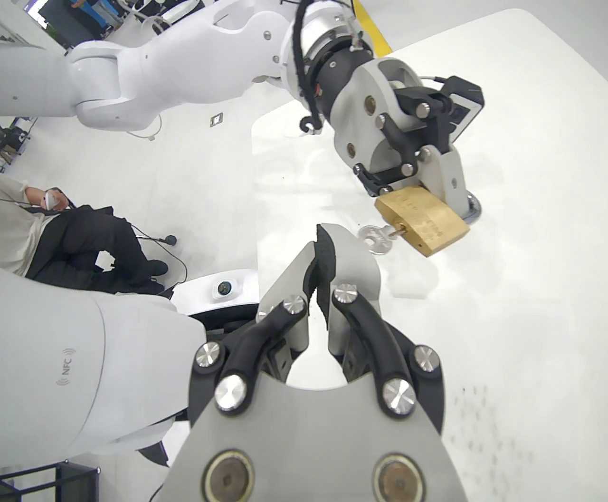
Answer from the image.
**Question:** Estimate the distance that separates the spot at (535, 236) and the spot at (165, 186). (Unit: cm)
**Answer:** 240.9 cm

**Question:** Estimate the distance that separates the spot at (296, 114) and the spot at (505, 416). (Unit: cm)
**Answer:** 58.1 cm

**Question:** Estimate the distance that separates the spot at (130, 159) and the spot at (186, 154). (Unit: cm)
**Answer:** 106.8 cm

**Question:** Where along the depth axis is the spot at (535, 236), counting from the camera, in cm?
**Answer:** 25.5 cm

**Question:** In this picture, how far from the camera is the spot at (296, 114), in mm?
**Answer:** 494 mm

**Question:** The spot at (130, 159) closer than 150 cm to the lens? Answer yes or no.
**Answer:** no

